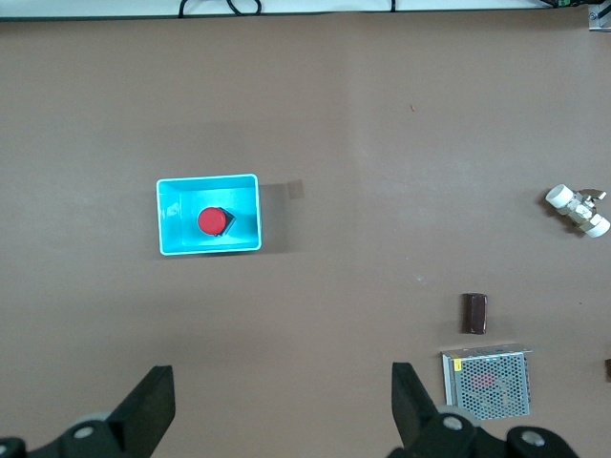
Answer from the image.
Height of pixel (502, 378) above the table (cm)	2.4
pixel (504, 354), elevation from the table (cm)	2.3
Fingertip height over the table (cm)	43.3
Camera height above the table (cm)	59.6
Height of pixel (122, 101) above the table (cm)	0.0
